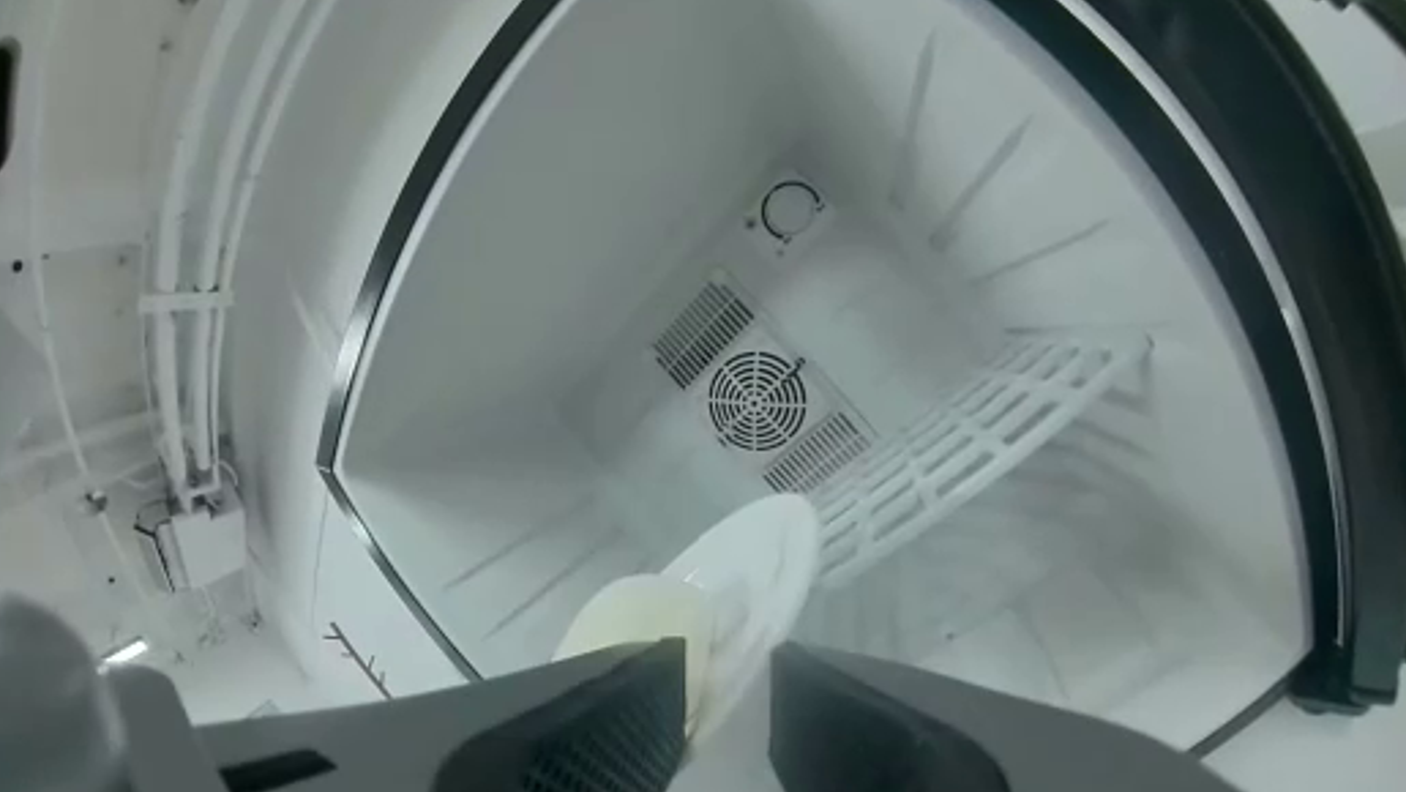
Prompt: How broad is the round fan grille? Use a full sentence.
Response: Side to side, the width of the round fan grille is about 8.0 centimetres.

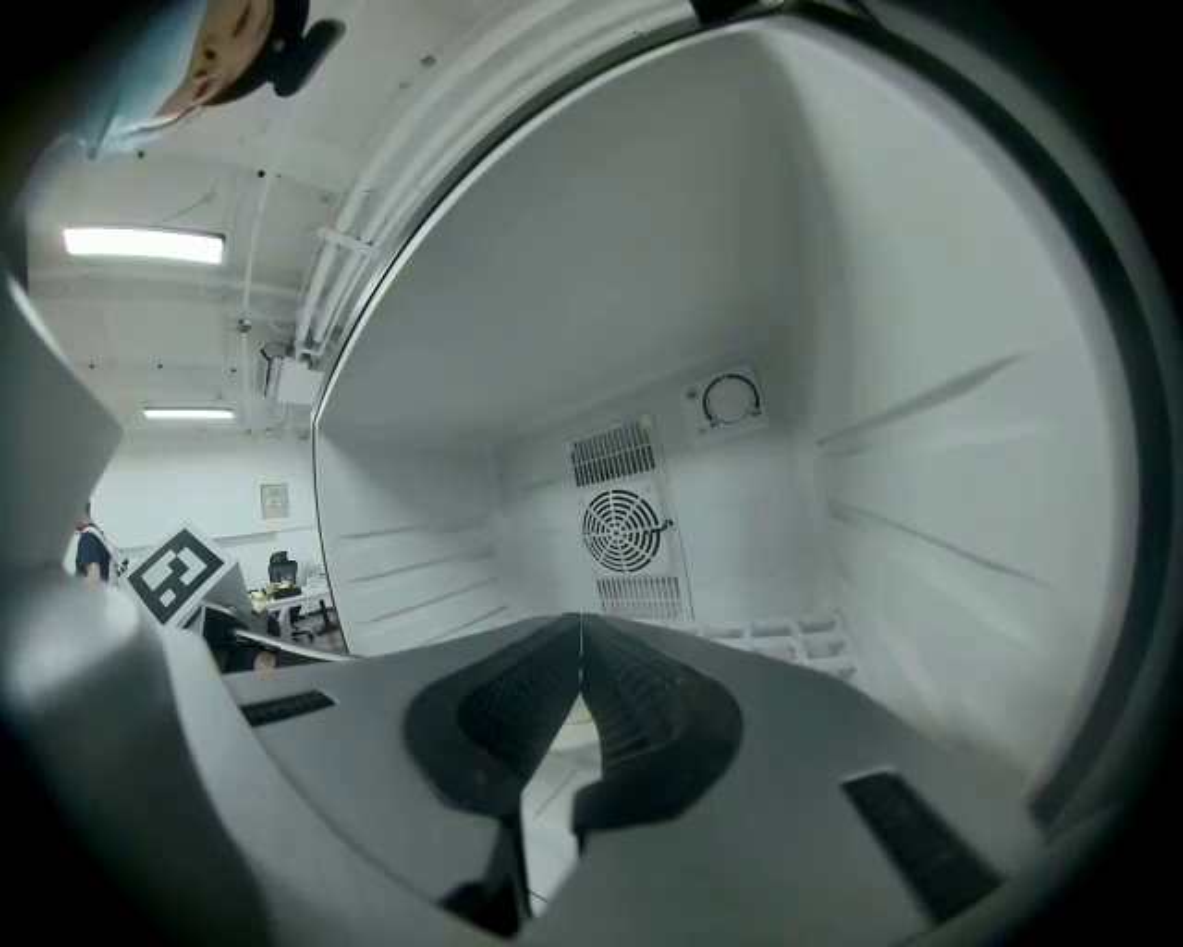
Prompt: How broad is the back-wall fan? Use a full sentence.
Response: Side to side, the width of the back-wall fan is about 8.3 centimetres.

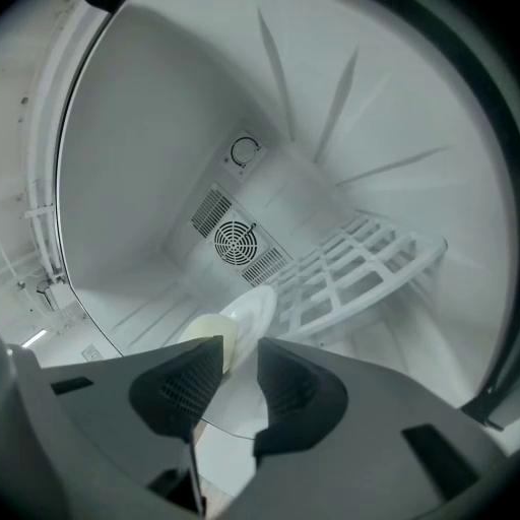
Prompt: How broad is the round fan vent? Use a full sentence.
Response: Side to side, the width of the round fan vent is about 7.9 centimetres.

